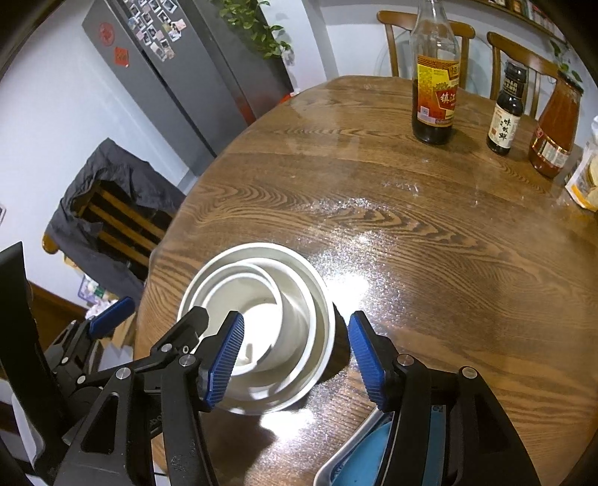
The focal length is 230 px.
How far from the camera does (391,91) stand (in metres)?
0.347

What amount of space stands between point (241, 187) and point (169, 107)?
3.999ft

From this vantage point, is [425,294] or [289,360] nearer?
[289,360]

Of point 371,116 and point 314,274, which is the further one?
point 371,116

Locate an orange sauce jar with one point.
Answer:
(557, 131)

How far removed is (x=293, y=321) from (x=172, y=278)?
0.210m

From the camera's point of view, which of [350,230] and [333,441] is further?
[350,230]

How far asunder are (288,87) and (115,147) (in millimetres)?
1039

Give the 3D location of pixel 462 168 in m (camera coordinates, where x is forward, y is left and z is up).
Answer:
(0.231, -0.219, 0.115)

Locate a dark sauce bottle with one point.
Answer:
[506,112]

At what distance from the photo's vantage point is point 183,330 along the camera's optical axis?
118 millimetres

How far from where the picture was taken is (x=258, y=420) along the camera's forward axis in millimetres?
175

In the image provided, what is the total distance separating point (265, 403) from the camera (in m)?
0.136

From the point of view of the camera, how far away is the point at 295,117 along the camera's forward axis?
37.4 centimetres

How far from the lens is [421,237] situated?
8.31 inches

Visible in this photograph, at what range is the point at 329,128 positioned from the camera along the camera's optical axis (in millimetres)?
329

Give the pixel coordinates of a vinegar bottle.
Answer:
(435, 74)

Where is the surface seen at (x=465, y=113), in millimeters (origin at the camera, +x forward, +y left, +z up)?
(272, -305, 256)

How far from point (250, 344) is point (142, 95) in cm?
159.7

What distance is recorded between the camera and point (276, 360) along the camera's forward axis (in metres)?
0.148
